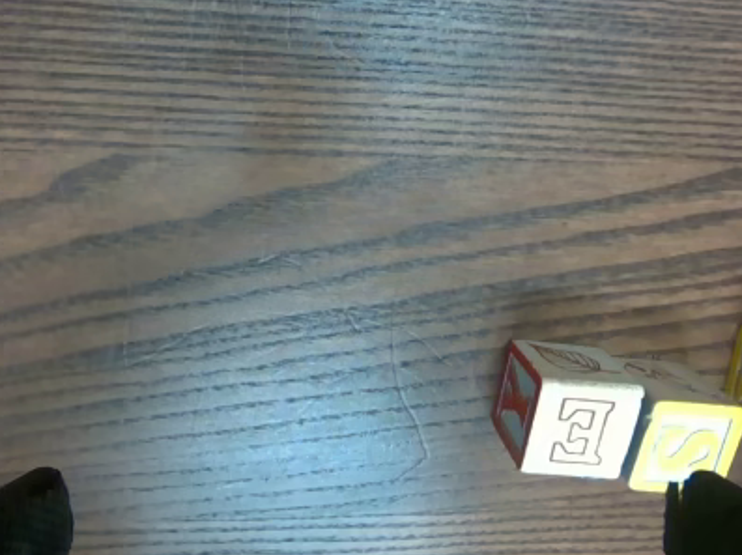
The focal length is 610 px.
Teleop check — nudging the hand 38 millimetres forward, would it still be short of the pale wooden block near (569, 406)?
yes
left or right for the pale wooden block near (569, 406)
Looks like right.
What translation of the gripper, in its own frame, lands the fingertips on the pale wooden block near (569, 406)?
Move the gripper 57 millimetres to the right, 30 millimetres down and 65 millimetres forward.
